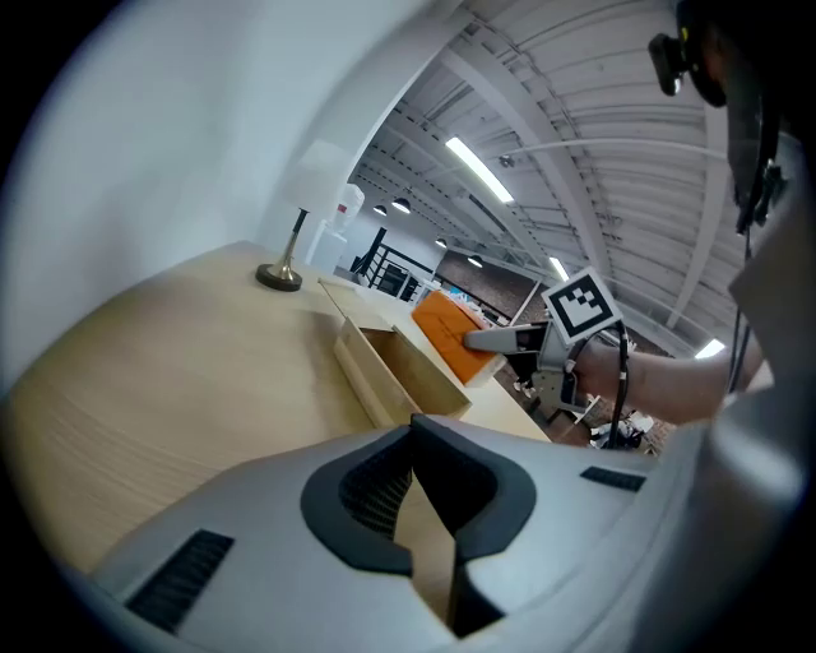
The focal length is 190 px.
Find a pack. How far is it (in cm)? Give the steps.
Position in the image: (450, 333)
Edge pixels: (438, 352), (482, 320)
Span in the image = sqrt((482 - 438)^2 + (352 - 320)^2) = 54 px
Real span ≈ 8.2 cm
Depth = focal length * real span / span in the image = 190 * 8.2 / 54 = 28.9 cm
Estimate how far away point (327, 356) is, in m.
0.333
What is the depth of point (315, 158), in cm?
33.8
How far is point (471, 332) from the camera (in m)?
0.260
